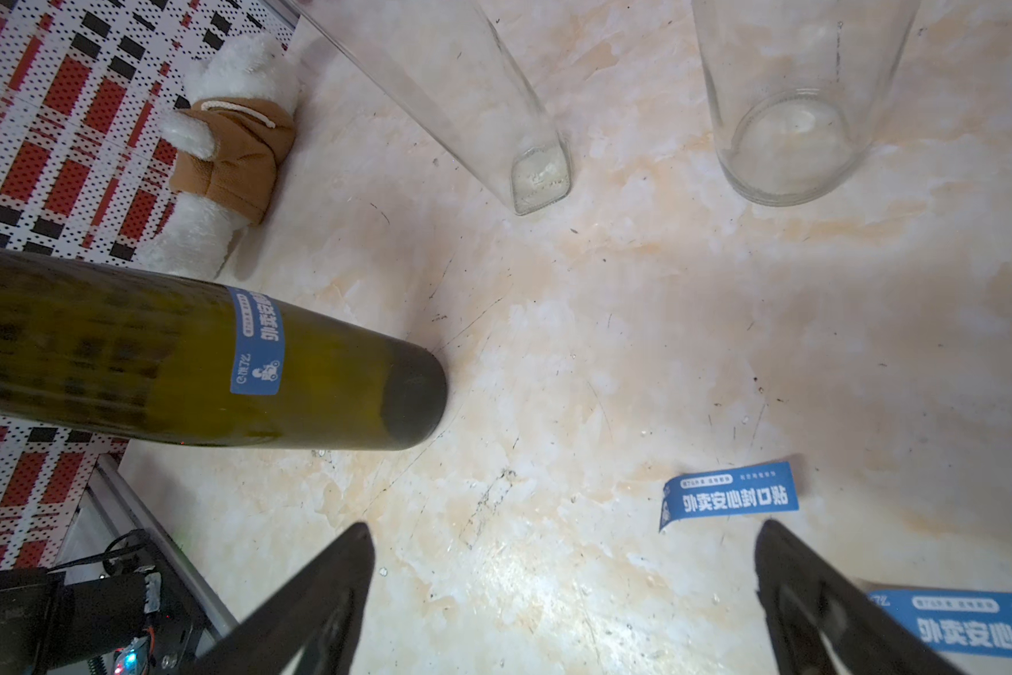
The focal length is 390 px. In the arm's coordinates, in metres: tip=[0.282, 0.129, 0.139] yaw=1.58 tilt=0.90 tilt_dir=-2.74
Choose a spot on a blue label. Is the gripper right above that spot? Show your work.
Blue label: at (256, 341)
Spot straight below the gripper: (663, 512)
Offset right in the image ~ -0.164 m
Offset up in the image ~ 0.073 m
Image right, in the arm's axes = (cos(yaw), sin(yaw)) = (cos(1.58), sin(1.58)) = (-0.009, 1.000)
Image up, in the arm's axes = (-sin(yaw), cos(yaw)) = (-1.000, -0.009)
Move = offset right * image right + offset up * image up = -0.164 * (-0.009, 1.000) + 0.073 * (-1.000, -0.009) = (-0.072, -0.165) m
Goal = tip + move = (0.282, 0.129) + (-0.072, -0.165) = (0.210, -0.036) m
Length of the move = sqrt((-0.072)**2 + (-0.165)**2) = 0.180 m
Lined up (within 0.02 m)? 0.180 >= 0.02, so no
